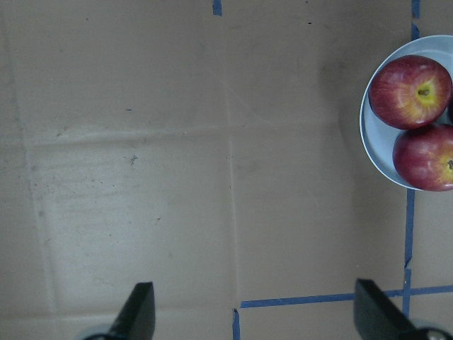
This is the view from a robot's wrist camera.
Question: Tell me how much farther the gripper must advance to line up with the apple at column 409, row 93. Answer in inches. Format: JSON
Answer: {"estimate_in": 7.5}

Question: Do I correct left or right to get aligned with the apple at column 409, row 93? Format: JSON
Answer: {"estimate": "right"}

